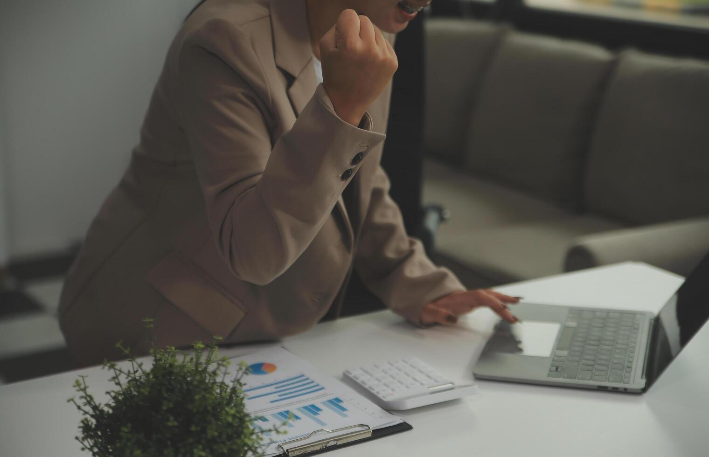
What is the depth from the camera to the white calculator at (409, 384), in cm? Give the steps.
Opposite edges: (342, 374), (476, 387)
Actual size parallel to the image plane ≈ 16.8 cm
Apparent size = √((476 − 342)² + (387 − 374)²) = 135 px
Focal length ≈ 780 px
Distance = focal length × actual size ÷ apparent size = 780 × 16.8 ÷ 135 = 97.1 cm
